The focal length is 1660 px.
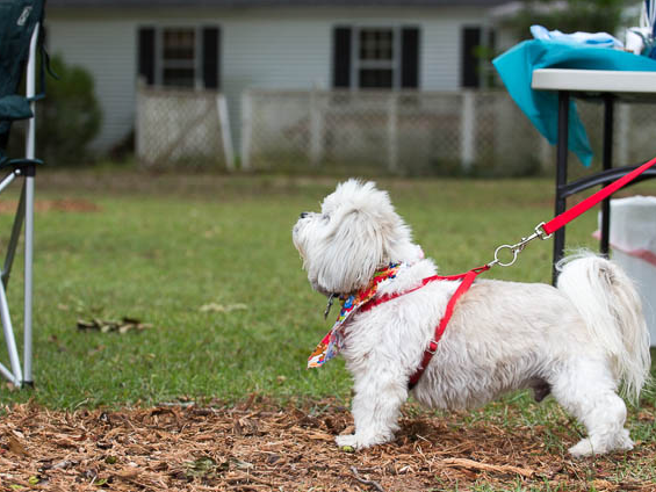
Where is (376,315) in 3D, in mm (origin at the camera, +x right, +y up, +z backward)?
(189, -267, -6422)

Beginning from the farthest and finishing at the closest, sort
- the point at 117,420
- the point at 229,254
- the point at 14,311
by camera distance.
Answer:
the point at 229,254 → the point at 14,311 → the point at 117,420

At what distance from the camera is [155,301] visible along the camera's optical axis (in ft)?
41.3

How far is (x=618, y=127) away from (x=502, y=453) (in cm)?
3042

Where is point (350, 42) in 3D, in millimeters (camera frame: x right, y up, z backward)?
(568, 5243, -42676)

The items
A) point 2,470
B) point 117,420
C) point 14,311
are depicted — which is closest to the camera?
point 2,470

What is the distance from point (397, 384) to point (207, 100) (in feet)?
113

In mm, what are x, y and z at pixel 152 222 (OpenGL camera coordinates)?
(-2320, 315, -21931)

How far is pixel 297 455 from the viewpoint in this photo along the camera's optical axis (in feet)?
20.5

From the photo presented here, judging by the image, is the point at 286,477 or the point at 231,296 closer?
the point at 286,477

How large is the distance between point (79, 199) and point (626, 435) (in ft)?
70.9

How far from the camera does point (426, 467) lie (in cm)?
612

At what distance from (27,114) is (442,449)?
260cm

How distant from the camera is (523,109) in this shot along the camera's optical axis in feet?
27.1

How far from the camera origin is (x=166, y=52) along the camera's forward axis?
45145 mm

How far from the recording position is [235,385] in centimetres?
824

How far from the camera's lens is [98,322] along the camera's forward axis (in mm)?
10754

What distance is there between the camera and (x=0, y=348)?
9828 mm

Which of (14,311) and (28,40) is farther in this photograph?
(14,311)

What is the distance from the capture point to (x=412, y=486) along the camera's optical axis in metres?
5.79

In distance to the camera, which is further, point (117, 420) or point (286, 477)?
point (117, 420)

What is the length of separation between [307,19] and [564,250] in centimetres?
3585

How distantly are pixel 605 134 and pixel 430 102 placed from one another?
27.2 m
